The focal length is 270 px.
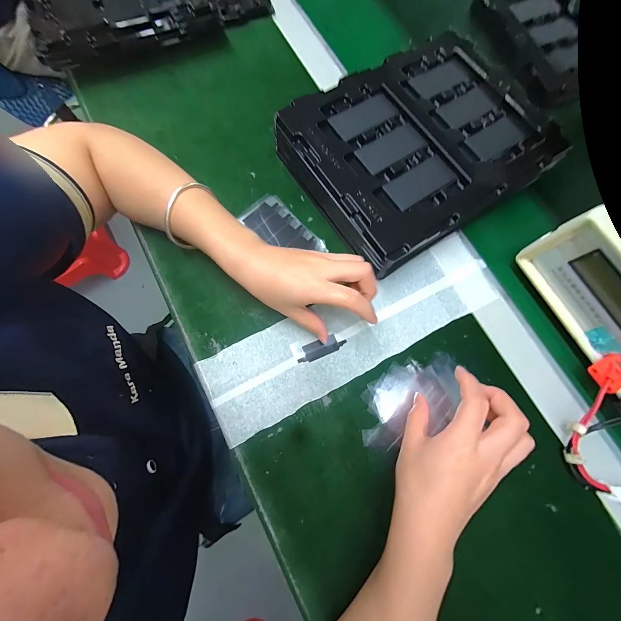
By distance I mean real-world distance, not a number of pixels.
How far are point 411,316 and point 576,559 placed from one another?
0.273 meters

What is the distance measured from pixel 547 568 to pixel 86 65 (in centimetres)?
74.9

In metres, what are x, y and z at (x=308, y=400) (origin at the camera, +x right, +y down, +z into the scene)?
(-0.002, 0.094, 0.283)

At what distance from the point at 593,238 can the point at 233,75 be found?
50.5cm

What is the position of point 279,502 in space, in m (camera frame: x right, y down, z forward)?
(-0.029, 0.181, 0.258)

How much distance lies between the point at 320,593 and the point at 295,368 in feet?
0.637

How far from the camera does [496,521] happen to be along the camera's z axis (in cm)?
27.5

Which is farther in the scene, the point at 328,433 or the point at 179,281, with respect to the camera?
the point at 179,281

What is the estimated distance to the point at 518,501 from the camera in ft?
0.895

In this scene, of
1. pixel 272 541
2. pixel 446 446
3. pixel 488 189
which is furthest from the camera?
pixel 488 189

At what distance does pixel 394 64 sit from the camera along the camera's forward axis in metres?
0.328

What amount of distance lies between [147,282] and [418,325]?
1062 mm

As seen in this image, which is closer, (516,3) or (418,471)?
(418,471)

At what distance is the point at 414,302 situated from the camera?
1.032ft

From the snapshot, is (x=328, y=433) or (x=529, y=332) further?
(x=529, y=332)

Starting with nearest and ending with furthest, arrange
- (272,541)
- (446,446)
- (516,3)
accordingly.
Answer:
(446,446) < (272,541) < (516,3)

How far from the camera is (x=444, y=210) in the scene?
28.2 centimetres

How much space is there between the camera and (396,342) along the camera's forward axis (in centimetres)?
30.2

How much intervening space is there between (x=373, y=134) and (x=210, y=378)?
1.055 feet

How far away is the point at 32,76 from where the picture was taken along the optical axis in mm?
749

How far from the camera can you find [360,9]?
81.8 centimetres

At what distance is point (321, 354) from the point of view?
11.65 inches

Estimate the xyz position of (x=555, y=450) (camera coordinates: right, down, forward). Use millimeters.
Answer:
(252, 144, 280)
